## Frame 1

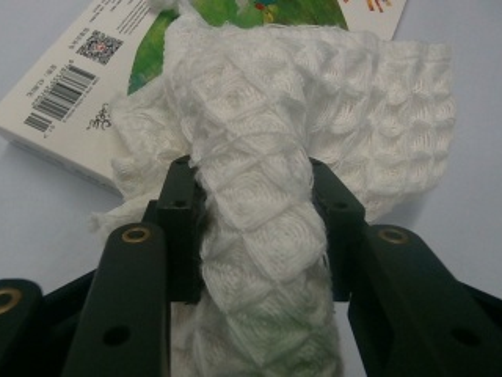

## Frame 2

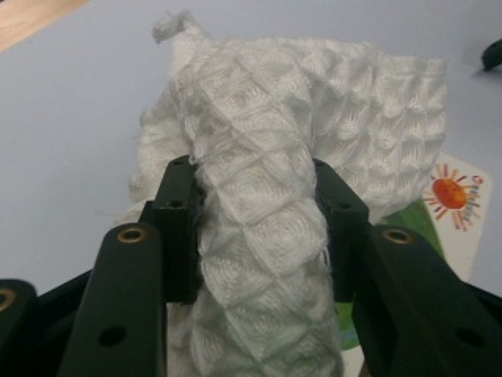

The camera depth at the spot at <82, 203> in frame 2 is 0.22 metres.
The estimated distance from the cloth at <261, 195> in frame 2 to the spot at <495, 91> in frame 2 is 0.31 metres.
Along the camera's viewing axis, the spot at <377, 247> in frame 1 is 0.07 metres out.
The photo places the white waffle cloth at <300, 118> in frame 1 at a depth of 0.09 metres.
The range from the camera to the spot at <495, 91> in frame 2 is 0.30 metres.
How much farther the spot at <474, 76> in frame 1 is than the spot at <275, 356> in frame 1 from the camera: 0.10 metres.
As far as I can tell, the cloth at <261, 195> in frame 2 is 0.08 metres from the camera.
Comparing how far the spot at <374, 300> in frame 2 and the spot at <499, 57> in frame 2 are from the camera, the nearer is the spot at <374, 300> in frame 2.
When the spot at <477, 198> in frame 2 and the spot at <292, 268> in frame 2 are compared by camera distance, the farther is the spot at <477, 198> in frame 2.
